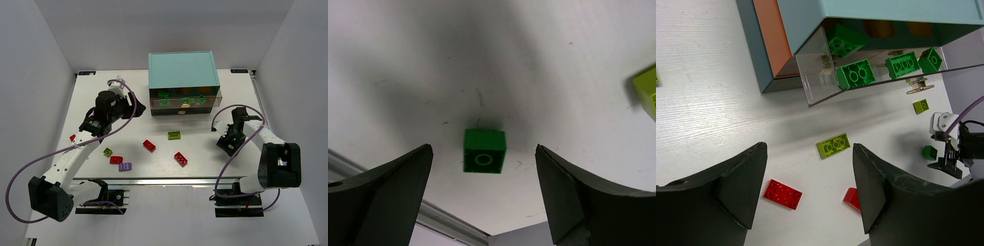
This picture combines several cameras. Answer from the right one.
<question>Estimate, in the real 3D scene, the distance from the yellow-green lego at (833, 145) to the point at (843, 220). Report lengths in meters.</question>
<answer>That's roughly 0.156 meters.</answer>
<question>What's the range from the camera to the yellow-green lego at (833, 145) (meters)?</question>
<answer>It's roughly 0.404 meters from the lens.</answer>
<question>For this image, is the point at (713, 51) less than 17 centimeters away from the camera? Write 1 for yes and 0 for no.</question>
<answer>0</answer>
